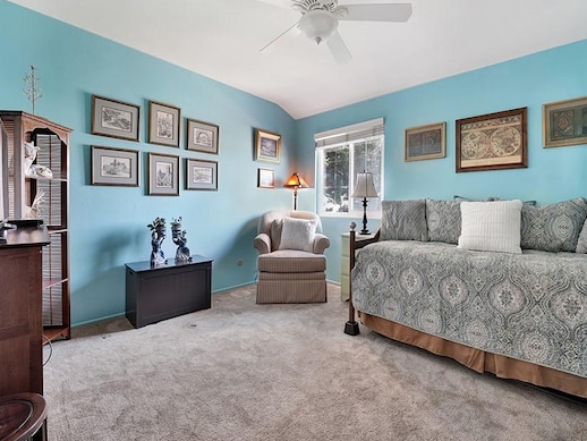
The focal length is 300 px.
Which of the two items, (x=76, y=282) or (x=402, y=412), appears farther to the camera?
(x=76, y=282)

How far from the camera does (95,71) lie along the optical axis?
8.79ft

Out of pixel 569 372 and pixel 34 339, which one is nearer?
pixel 34 339

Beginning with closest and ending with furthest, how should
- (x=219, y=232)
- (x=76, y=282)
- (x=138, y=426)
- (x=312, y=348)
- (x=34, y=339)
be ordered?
(x=34, y=339) → (x=138, y=426) → (x=312, y=348) → (x=76, y=282) → (x=219, y=232)

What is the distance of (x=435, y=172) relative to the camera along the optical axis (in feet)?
9.99

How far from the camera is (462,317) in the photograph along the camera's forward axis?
1.84 meters

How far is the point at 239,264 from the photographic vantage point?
152 inches

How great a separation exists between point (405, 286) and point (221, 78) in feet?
9.88

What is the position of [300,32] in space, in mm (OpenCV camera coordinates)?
(54, -1259, 1935)

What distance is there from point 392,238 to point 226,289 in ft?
6.88

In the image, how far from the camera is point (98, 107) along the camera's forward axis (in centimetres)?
271

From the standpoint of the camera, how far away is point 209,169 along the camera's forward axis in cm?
351

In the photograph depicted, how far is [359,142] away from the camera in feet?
12.4

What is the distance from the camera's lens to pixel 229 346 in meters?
2.27

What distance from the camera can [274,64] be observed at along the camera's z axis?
10.2ft

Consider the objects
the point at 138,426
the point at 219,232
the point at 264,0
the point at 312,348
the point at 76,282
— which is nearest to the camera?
the point at 138,426

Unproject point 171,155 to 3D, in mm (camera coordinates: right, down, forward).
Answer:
(-1289, -695, 3206)

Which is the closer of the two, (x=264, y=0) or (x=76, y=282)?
(x=264, y=0)

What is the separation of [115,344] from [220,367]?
949 mm

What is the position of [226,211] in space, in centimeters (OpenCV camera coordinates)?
(-82, -12, 371)

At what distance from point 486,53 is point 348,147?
5.87 feet

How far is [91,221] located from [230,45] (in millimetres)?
2056

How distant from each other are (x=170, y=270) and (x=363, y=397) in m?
1.96
